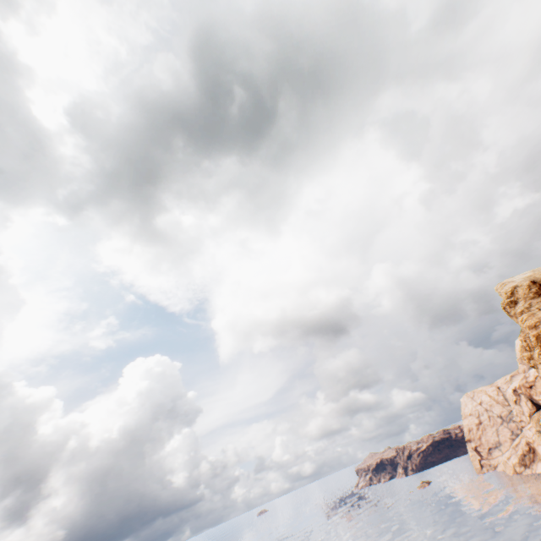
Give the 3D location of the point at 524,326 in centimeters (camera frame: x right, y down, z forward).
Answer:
(4654, 1030, 4956)

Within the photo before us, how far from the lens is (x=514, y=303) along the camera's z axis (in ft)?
181

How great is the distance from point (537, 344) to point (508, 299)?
1461cm

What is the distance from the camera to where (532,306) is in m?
51.7

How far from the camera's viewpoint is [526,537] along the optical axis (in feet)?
195

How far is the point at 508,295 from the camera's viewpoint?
184 ft

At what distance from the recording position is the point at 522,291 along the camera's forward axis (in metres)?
53.9

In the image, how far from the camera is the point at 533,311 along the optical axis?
49.8 meters

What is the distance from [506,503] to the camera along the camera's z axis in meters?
78.6

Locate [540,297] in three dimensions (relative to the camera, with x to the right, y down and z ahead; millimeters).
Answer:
(51139, 5202, 51219)

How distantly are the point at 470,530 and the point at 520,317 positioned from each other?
64709mm

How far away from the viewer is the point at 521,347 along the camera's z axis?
50.9 metres

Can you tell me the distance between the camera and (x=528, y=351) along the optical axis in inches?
1919

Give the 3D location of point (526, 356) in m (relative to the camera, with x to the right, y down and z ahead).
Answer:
(46.73, 15.68, 49.44)
